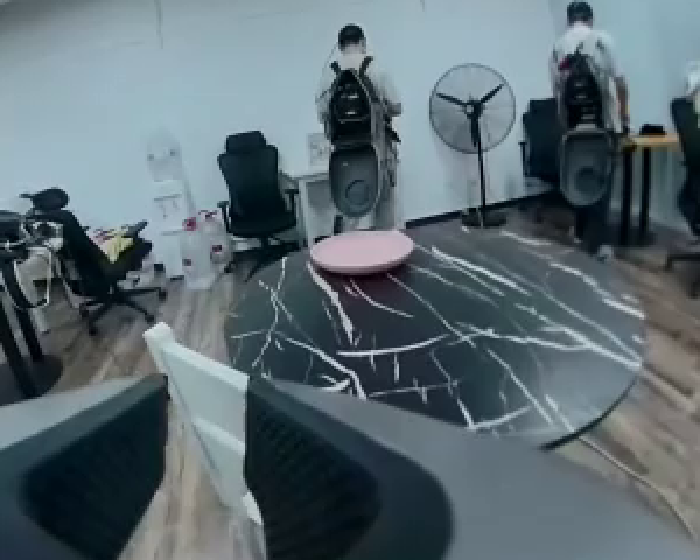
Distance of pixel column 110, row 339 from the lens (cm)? 180.1 cm or so.
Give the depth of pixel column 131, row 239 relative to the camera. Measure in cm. Estimated at 195.1 cm.
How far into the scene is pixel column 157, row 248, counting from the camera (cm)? Roughly 261.1 cm.
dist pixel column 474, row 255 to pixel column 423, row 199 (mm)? roughly 2622 mm
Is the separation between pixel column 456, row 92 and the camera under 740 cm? yes
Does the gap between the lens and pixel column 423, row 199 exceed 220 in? no
